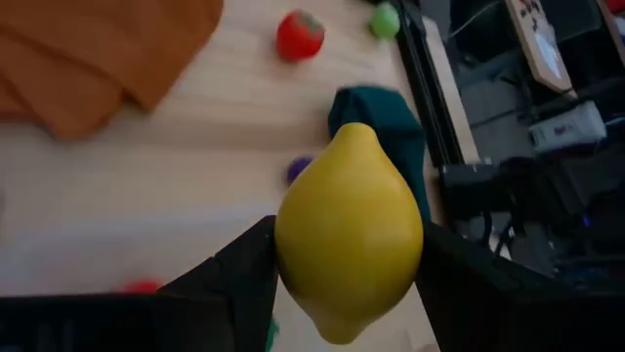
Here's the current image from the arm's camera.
**Question:** Please report the distance between the fingertips and the yellow lemon at pixel column 349, row 230. Use a full sentence.
**Answer:** From the fingertips, the distance to the yellow lemon at pixel column 349, row 230 comes to 0.032 m.

